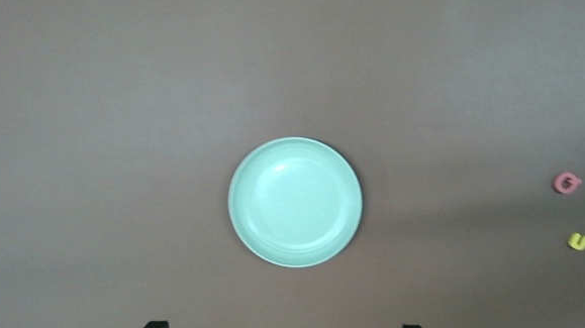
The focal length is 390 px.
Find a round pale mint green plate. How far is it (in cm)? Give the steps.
Position in the image: (295, 194)
Opposite edges: (228, 202), (362, 202)
Apparent size = 362 − 228 = 134 px
Actual size ≈ 20.2 cm
Depth = focal length × actual size ÷ apparent size = 390 × 20.2 ÷ 134 = 58.8 cm
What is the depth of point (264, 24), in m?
0.58
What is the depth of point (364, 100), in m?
0.59
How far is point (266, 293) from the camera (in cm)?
64.2
